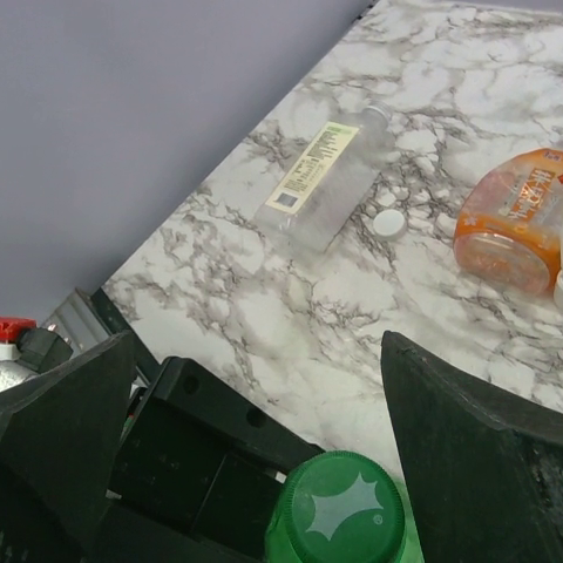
The gripper should back off from the orange bottle @ (506, 243); which way should it move sideways?
Answer: left
Considering the location of the orange bottle @ (506, 243), what displacement along the camera's left/right, up/down and forward/back would the green bottle @ (341, 510) need to reach it? (Unit: centimeters) Count right and down and forward as positive.
Answer: 20.4, -9.2, 32.5
Which sideways direction should the gripper take to stay clear of the white cap @ (391, 225)?
Answer: left
Which vertical direction in the image is the white cap @ (391, 225) from the green bottle @ (341, 510)? Answer up or down.
Answer: up
The green bottle @ (341, 510) is the goal; which way does the white cap @ (391, 225) move relative to the camera: farther or closer?
Answer: closer
